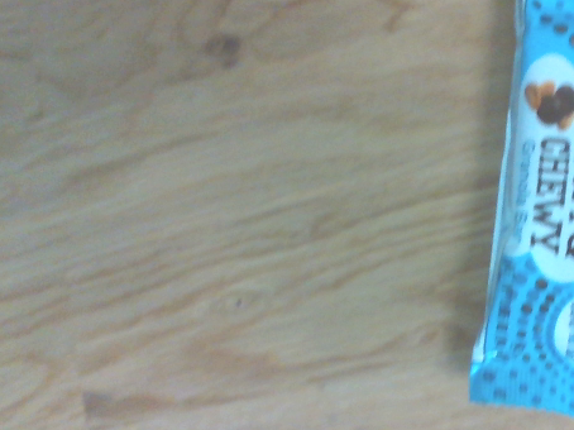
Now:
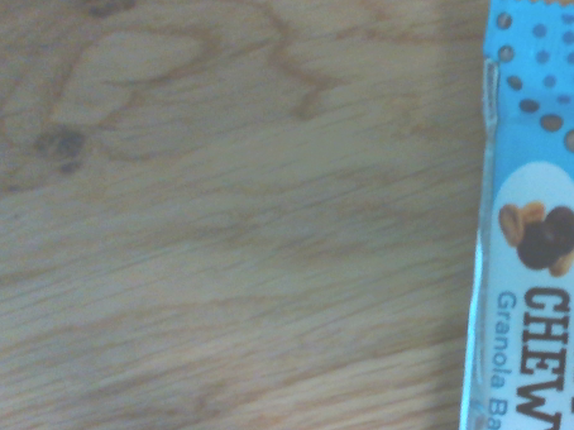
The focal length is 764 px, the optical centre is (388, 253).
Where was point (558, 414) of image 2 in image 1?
[560, 222]
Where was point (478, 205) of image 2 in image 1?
[509, 94]
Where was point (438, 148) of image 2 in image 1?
[482, 54]
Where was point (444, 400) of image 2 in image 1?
[481, 228]
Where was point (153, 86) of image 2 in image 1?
[285, 9]
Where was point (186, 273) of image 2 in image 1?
[306, 139]
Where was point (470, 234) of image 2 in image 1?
[503, 113]
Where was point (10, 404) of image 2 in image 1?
[183, 226]
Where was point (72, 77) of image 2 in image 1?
[229, 3]
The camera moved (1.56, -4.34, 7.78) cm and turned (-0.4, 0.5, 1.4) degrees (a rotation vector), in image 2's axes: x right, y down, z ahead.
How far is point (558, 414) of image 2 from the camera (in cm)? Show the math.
In image 1: (560, 222)
Lens distortion: small
Without the rotation = (560, 222) rotated by (0.4, -0.5, -1.4) degrees = (552, 213)
Disparity in y = 213 - 414 = -201 px
Pixels from centre = 213 - 253 = -40 px
Depth = (focal length * move down - pixels from centre * move ahead) / disparity = (764 * (-4.34) - (-40) * 7.78) / (-201) = (-3315.76 - (-311.2)) / (-201) = -3004.56 / (-201) = 14.9 cm
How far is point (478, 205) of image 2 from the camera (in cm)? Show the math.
In image 1: (509, 94)
Lens distortion: small
Without the rotation = (509, 94) rotated by (0.4, -0.5, -1.4) degrees = (498, 86)
Disparity in y = 86 - 205 = -119 px
Pixels from centre = 86 - 253 = -167 px
Depth = (focal length * move down - pixels from centre * move ahead) / disparity = (764 * (-4.34) - (-167) * 7.78) / (-119) = (-3315.76 - (-1299.26)) / (-119) = -2016.5 / (-119) = 16.9 cm
